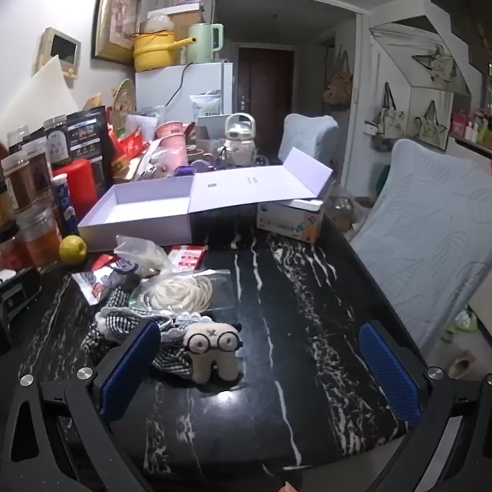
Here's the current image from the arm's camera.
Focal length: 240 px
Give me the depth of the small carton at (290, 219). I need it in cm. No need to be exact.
43 centimeters
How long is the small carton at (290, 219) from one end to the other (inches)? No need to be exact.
5 inches
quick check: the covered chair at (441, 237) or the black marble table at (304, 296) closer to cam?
The black marble table
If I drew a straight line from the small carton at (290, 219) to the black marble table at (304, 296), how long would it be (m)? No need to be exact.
0.16 meters
